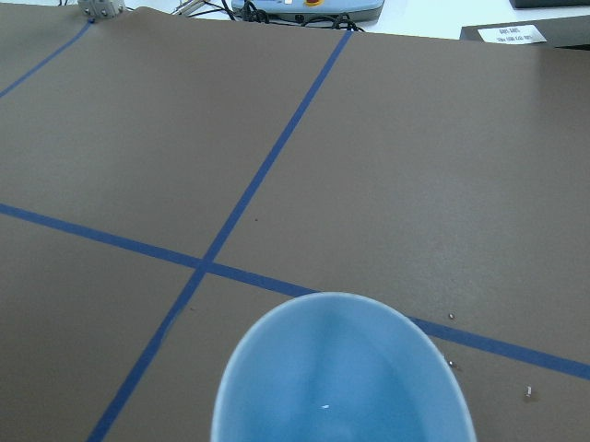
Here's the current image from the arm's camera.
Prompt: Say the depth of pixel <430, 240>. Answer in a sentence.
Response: The camera is 0.337 m from pixel <430, 240>.

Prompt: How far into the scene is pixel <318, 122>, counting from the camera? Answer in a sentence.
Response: It's 0.448 m away.

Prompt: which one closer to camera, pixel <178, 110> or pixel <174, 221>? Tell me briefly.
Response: Pixel <174, 221>, by the look of it.

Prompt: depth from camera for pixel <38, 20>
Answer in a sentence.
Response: The camera is 0.690 m from pixel <38, 20>.

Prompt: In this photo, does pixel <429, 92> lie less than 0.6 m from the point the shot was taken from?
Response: Yes

